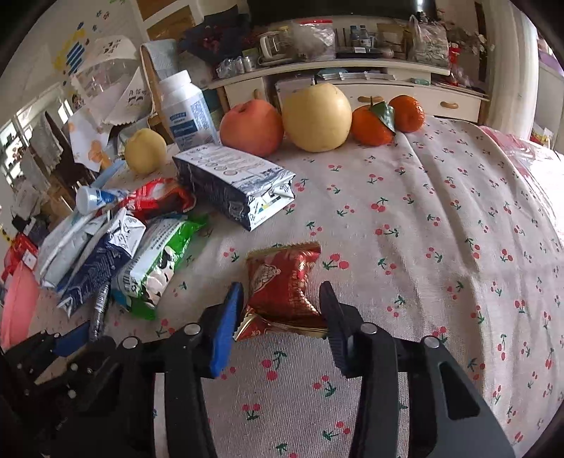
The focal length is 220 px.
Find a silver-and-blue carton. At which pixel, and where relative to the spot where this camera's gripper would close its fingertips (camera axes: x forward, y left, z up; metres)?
[233,183], offset (0.024, 0.038, 0.073)

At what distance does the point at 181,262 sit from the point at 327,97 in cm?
20.8

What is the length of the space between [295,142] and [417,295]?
0.644 feet

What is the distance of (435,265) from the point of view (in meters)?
0.122

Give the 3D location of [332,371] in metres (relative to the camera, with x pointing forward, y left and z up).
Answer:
(0.099, -0.027, -0.076)

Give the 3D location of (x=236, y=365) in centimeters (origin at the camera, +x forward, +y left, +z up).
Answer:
(11.1, 2.9, -7.9)

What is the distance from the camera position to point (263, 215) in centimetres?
16.9

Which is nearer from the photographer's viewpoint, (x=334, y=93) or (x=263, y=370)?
(x=263, y=370)

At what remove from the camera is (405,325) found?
0.343ft

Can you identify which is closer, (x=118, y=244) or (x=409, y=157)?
(x=118, y=244)

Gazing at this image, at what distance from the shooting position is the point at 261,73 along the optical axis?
0.954 meters

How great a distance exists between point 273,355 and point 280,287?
0.042 m

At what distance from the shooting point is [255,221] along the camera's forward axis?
16.5 cm

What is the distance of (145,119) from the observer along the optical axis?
3.326ft

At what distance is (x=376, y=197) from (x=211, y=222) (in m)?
0.149

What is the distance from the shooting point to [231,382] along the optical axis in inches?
4.10

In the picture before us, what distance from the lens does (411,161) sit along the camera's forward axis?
19.4 cm

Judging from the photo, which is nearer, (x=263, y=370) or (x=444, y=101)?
(x=263, y=370)

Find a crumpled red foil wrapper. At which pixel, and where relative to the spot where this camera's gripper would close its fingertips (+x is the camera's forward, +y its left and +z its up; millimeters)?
[282,282], offset (-14, 2, 10)
